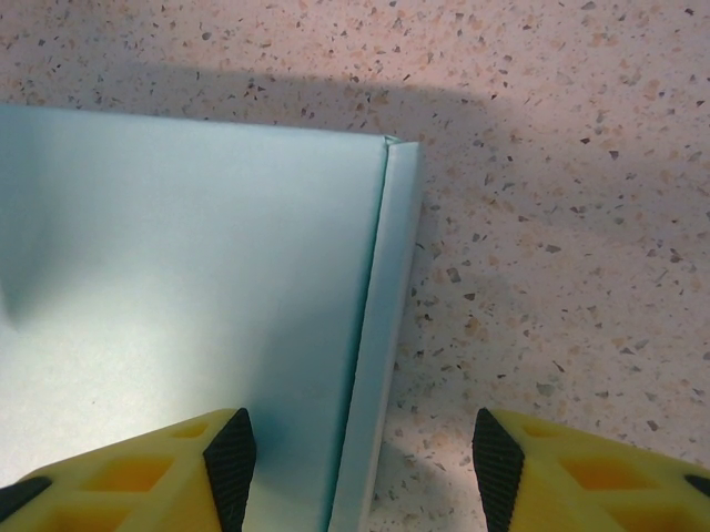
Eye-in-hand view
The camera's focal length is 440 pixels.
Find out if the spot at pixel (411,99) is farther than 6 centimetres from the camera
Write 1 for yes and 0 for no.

1

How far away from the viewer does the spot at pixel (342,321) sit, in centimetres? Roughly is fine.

9

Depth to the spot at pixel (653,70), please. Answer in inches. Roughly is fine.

5

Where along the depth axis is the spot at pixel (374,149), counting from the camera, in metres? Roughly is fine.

0.09

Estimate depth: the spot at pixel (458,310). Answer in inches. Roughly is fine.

5

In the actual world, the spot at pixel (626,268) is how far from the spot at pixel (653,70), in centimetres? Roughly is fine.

6

